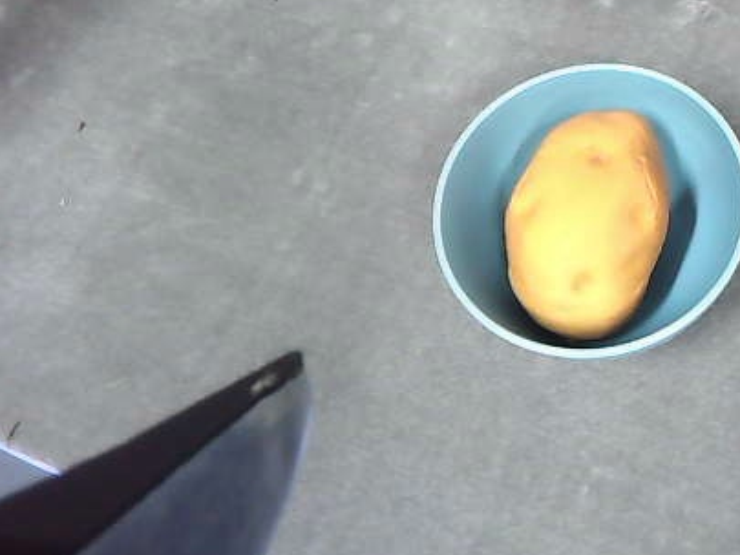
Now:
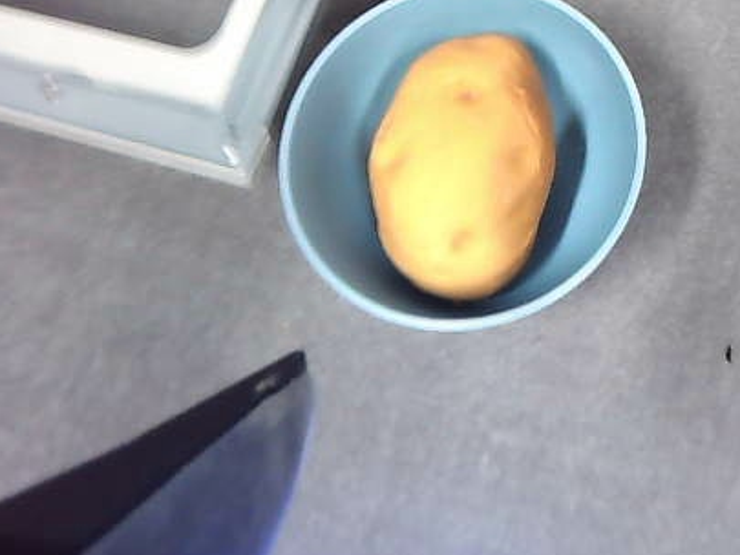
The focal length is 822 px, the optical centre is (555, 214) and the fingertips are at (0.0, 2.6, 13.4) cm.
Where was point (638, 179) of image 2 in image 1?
out of view
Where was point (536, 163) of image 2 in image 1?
[651, 222]
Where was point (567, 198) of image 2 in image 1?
[677, 257]
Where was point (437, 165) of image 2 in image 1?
[566, 215]
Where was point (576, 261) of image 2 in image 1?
[678, 311]
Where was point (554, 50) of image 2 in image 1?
[674, 127]
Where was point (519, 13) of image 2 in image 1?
[646, 94]
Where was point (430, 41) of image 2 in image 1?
[567, 113]
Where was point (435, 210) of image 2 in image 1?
[561, 254]
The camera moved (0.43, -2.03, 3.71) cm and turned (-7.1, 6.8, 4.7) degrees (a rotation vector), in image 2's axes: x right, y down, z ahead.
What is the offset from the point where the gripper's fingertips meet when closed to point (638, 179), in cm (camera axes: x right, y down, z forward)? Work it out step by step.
Same point in image 1: out of view, so can't triangulate
Depth by eye: about 26.4 cm
Right of the camera = (x - centre x) * depth / focal length = (638 - 555) * 26.4 / 822 = 2.7 cm
Down from the camera = (y - centre y) * depth / focal length = (179 - 214) * 26.4 / 822 = -1.1 cm
From the fingertips = (right, down, depth) - fingertips = (2.7, -1.1, 26.4) - (0.0, 2.6, 13.4) = (2.7, -3.7, 13.0) cm
If I closed now, would that point be between the fingertips? no
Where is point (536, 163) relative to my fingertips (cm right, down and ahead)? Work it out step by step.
Same point in image 1: (651, 222)
Lens distortion: small
Corrected for the turn = (651, 222) rotated by (7.1, -6.8, -4.7) degrees = (549, 116)
Parallax in y = 116 - 163 = -47 px
Pixels from centre = 116 - 214 = -98 px
Depth = (focal length * move down - pixels from centre * move ahead) / parallax = (822 * (-2.03) - (-98) * 3.71) / (-47) = (-1668.66 - (-363.58)) / (-47) = -1305.08 / (-47) = 27.8 cm
Right of the camera = (x - centre x) * depth / focal length = (536 - 555) * 27.8 / 822 = -0.6 cm
Down from the camera = (y - centre y) * depth / focal length = (163 - 214) * 27.8 / 822 = -1.7 cm
From the fingertips = (right, down, depth) - fingertips = (-0.6, -1.7, 27.8) - (0.0, 2.6, 13.4) = (-0.6, -4.3, 14.4) cm
If I closed now, would that point be between the fingertips? no
